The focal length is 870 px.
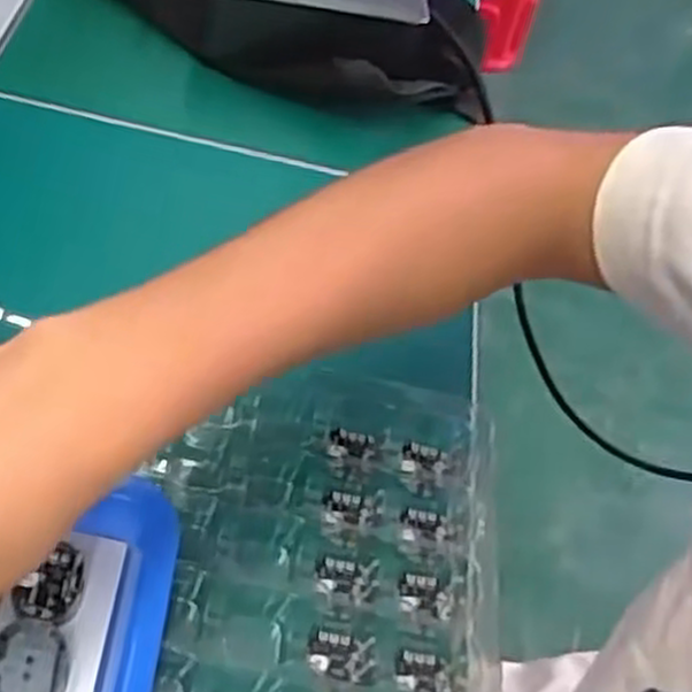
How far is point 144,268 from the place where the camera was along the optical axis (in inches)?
19.76

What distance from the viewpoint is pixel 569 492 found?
4.118 feet

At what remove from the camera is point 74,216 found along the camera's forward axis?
47.9cm

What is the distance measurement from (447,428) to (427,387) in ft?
0.065

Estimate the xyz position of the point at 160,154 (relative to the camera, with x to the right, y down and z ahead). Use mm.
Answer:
(-106, -107, 476)

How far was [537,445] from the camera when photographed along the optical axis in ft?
4.090

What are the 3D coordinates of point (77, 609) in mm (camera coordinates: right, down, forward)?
(-91, 89, 281)

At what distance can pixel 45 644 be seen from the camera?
0.270m

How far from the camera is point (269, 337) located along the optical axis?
260 millimetres

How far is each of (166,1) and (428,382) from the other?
0.297m

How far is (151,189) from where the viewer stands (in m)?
0.480

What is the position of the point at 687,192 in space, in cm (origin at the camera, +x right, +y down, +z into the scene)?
(10.2, -4.8, 30.7)

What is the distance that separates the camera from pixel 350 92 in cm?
50.6

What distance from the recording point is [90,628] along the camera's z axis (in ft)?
0.923
